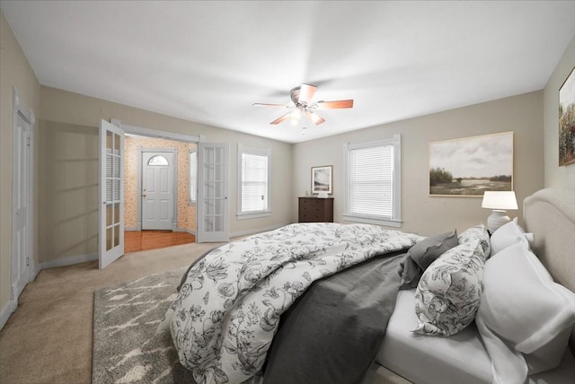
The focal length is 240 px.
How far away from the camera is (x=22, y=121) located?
253 centimetres

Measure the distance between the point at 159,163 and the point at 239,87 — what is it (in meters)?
4.37

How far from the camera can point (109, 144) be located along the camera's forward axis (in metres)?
3.53

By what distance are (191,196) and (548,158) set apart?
6.50m

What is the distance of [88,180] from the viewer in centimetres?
351

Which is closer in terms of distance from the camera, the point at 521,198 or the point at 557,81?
the point at 557,81

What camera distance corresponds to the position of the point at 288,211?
256 inches

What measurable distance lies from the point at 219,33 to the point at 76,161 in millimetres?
2960

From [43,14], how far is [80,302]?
254cm

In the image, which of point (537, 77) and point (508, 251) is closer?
point (508, 251)

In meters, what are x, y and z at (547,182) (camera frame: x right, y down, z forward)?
(3.30, -0.12, 2.99)

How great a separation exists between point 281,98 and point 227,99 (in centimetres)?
80

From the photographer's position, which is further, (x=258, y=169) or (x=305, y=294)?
(x=258, y=169)

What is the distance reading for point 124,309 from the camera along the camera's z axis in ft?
6.97

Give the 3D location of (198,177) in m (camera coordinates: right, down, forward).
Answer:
(-1.79, -0.30, 4.72)

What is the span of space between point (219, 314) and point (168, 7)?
2.19 meters

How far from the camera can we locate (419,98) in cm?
340

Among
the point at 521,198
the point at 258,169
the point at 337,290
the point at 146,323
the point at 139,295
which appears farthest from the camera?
the point at 258,169

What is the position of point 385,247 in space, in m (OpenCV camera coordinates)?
(0.72, 0.40, 1.72)

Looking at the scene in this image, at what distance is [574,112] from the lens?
204 cm

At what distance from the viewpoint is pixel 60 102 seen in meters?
3.28

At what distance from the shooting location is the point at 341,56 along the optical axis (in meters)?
2.36

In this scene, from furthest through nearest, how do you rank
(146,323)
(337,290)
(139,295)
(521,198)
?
(521,198)
(139,295)
(146,323)
(337,290)
